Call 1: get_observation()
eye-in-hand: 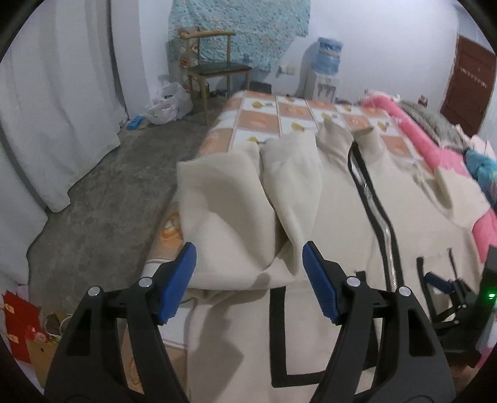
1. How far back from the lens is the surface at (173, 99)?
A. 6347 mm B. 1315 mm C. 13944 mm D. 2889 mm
B
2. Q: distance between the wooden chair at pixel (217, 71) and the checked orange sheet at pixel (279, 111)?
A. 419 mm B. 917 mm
B
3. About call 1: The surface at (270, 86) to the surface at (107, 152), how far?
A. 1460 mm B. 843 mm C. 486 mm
A
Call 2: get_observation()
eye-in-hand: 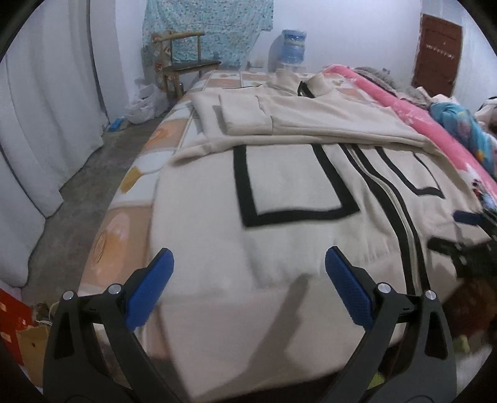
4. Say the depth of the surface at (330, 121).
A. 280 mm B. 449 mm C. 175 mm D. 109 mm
A
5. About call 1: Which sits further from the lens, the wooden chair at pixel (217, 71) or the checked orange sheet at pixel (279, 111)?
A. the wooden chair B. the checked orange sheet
A
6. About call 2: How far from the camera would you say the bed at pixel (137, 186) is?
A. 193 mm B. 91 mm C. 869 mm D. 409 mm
A
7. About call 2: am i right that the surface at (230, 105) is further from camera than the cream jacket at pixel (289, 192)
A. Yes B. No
A
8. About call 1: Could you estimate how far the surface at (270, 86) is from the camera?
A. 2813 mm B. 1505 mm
B
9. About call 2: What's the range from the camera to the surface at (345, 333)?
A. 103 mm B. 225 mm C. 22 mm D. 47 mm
A
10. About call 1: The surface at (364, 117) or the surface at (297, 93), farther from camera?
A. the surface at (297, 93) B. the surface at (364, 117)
A
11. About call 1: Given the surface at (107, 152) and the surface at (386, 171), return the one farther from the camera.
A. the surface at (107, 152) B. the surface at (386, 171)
A
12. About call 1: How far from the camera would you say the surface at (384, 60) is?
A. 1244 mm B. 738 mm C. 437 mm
A
